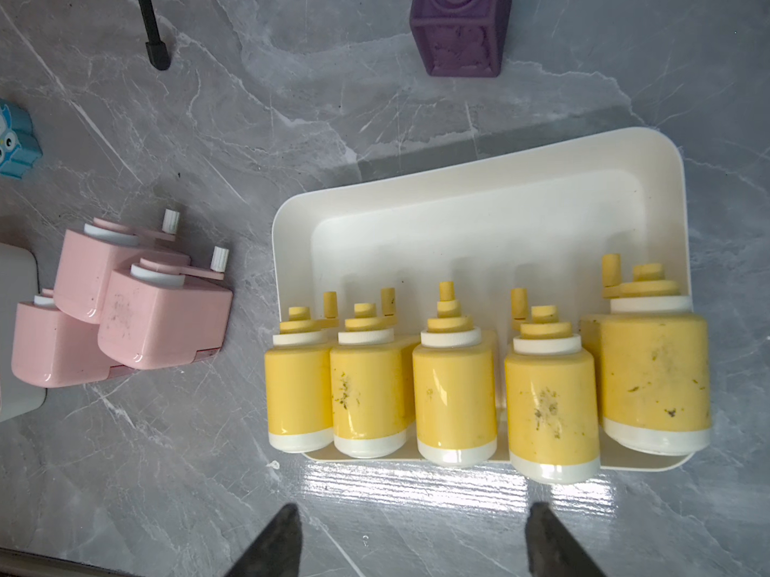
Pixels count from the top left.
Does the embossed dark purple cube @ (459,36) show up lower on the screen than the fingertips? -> no
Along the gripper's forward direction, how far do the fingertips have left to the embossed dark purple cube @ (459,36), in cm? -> 22.4
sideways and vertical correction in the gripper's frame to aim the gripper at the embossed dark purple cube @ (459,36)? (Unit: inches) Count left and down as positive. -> (-1.1, -5.3)
